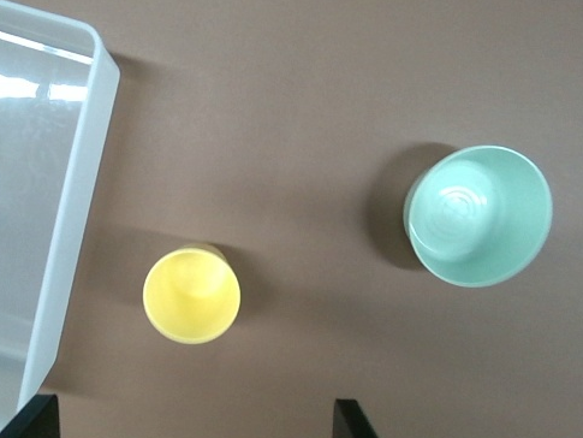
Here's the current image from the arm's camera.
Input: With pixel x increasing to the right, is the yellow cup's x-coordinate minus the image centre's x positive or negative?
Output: negative
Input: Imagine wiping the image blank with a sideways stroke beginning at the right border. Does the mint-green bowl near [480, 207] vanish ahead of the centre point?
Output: yes
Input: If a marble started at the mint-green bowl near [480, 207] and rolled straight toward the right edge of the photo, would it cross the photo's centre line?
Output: no
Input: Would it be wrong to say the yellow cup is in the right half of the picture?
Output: yes
